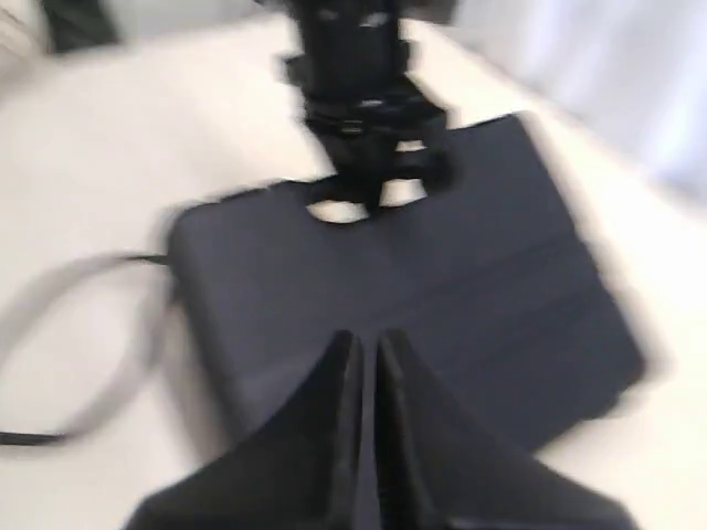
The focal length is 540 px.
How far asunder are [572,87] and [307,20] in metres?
0.431

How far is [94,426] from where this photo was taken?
32.8cm

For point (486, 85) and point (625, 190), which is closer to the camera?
point (625, 190)

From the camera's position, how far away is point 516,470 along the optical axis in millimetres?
64

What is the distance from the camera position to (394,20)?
0.958 ft

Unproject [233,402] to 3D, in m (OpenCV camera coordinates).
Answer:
(-0.061, 0.082, 0.279)

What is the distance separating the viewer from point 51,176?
454 millimetres

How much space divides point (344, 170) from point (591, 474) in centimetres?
27.1

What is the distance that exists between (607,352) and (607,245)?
0.212 meters

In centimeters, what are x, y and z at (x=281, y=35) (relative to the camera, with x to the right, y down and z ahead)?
(-9.0, -26.3, 69.6)

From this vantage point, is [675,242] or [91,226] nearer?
[91,226]

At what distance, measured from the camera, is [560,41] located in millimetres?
614

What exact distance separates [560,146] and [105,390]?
0.550 meters

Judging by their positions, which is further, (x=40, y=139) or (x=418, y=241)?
(x=40, y=139)

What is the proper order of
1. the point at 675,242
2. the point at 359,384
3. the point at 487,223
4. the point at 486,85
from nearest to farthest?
the point at 359,384
the point at 487,223
the point at 675,242
the point at 486,85

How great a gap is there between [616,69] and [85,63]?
1.813 ft

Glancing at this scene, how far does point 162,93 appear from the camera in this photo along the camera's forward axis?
56.2 centimetres

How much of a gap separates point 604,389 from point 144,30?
2.495ft

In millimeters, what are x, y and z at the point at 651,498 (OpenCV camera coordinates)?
(208, 178, 381)

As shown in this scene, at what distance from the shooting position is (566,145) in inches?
25.71

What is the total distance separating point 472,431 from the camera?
7.6cm

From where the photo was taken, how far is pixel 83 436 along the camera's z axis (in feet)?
1.063

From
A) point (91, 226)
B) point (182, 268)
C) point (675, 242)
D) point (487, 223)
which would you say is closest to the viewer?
point (182, 268)
